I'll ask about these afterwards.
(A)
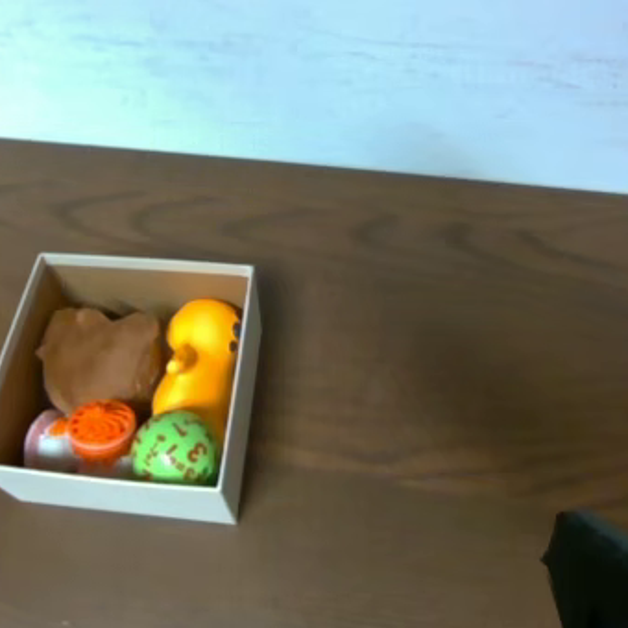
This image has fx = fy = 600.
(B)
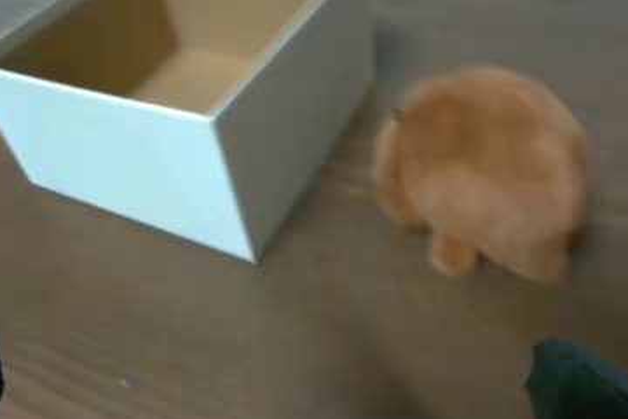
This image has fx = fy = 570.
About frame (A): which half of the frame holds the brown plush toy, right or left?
Left.

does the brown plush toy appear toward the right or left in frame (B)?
Right.

